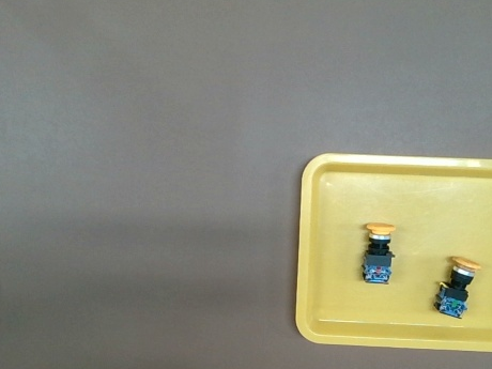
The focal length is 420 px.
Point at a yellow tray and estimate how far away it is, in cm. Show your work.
Position in the image: (481, 210)
Edge pixels: (421, 347), (429, 157)
Size in the image = √((429 − 421)² + (347 − 157)²) = 190 px
True size ≈ 26.1 cm
Distance from the camera = focal length × true size ÷ size in the image = 420 × 26.1 ÷ 190 = 57.7 cm
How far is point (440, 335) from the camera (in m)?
0.59
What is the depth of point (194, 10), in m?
0.55
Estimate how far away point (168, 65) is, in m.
0.56
